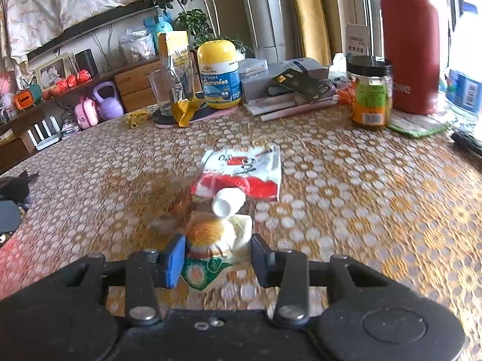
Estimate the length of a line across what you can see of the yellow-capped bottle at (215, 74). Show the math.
Real span ≈ 5.6 cm
Opposite edges: (200, 77), (238, 71)
Span in pixels = √((238 - 200)² + (77 - 71)²) = 38 px
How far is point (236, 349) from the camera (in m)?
0.05
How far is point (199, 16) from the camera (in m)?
1.29
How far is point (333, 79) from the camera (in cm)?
37.0
